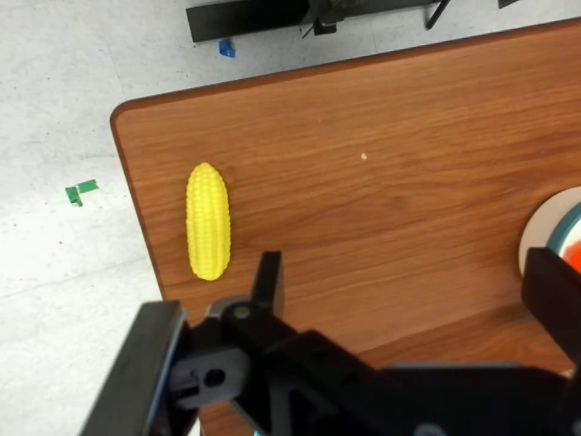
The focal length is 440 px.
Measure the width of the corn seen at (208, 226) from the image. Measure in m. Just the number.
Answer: 0.033
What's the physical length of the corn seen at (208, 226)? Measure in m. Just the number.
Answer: 0.095
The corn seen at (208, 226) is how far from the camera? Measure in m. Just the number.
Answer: 0.335
